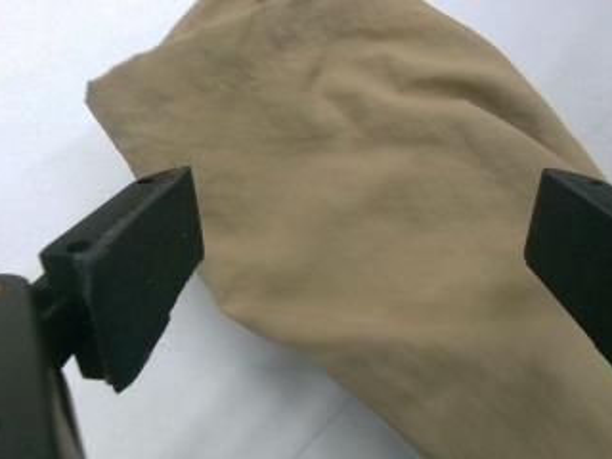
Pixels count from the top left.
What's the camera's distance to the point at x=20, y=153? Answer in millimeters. 217 millimeters.
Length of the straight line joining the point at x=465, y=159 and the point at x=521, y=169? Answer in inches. 0.8 inches.
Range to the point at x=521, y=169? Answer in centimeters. 14.3 centimeters.
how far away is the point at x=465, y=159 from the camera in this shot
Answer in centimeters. 14.6 centimeters.
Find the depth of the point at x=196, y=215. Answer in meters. 0.101 meters.
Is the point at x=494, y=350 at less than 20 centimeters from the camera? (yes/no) Yes.
